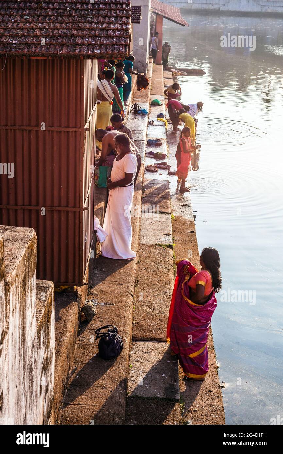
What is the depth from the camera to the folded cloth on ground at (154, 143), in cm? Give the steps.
Edges: (146, 142), (162, 142)
Physical size across the view ≈ 39.9 cm
Size in the image = 162 - 146 = 16 px
Focal length ≈ 510 px
Distance = focal length · physical size / size in the image = 510 · 39.9 / 16 = 1271.8 cm
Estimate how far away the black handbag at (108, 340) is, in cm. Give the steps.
Edges: (108, 324), (108, 360)
Physical size across the view ≈ 33.6 cm
Size in the image = 360 - 324 = 36 px
Distance = focal length · physical size / size in the image = 510 · 33.6 / 36 = 476.0 cm
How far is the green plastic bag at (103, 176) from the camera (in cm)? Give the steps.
Edges: (103, 165), (101, 188)
Physical size across the view ≈ 34.2 cm
Size in the image = √((103 - 101)² + (188 - 165)²) = 23 px
Distance = focal length · physical size / size in the image = 510 · 34.2 / 23 = 758.3 cm
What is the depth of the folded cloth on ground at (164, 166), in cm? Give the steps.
Edges: (155, 164), (170, 167)
Physical size across the view ≈ 34.3 cm
Size in the image = √((170 - 155)² + (167 - 164)²) = 15 px
Distance = focal length · physical size / size in the image = 510 · 34.3 / 15 = 1166.2 cm
